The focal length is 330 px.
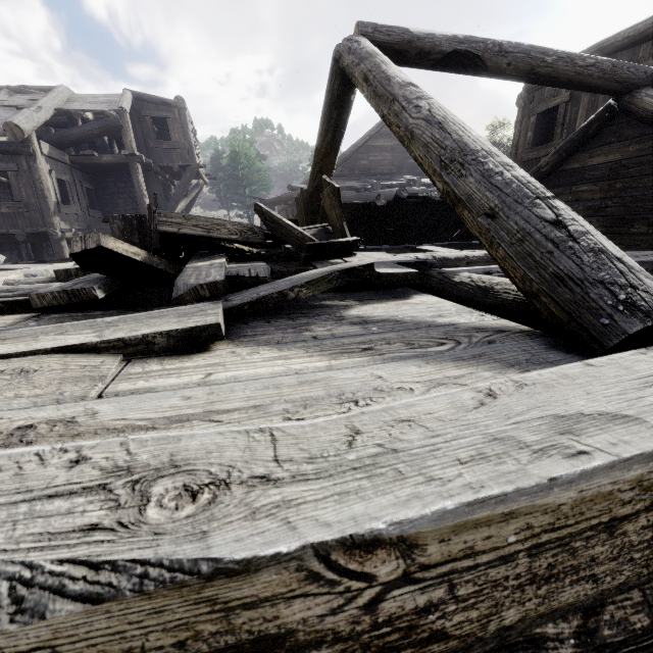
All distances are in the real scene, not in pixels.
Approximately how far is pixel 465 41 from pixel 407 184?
13.1m

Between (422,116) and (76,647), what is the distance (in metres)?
3.30

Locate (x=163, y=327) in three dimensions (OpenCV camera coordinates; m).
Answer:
(-0.82, 0.00, 1.64)

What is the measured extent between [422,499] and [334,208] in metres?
4.01

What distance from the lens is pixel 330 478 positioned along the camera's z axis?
69cm

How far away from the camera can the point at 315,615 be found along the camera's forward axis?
0.58 m

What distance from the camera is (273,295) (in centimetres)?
223

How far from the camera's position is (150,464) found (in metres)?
0.74

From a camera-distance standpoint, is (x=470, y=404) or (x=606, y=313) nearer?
(x=470, y=404)

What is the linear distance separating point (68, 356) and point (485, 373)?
5.90 ft

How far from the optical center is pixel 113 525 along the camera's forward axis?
59 centimetres

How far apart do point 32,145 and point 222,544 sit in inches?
611

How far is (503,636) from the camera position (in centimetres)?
72

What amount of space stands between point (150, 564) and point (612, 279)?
1.83 meters

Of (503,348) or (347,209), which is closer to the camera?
(503,348)

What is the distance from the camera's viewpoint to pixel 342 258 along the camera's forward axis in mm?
3570

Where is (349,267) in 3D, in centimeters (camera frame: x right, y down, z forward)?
(17, -44, 243)

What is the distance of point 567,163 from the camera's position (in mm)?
6438

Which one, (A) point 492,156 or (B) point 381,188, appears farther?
(B) point 381,188

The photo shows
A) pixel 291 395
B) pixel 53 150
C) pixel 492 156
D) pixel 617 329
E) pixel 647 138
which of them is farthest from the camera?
pixel 53 150

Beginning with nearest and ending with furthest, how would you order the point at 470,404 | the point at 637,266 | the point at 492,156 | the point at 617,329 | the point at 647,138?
the point at 470,404
the point at 617,329
the point at 637,266
the point at 492,156
the point at 647,138

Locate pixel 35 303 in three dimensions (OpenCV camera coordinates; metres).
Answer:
(-1.84, -0.15, 2.06)

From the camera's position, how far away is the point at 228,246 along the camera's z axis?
12.4ft
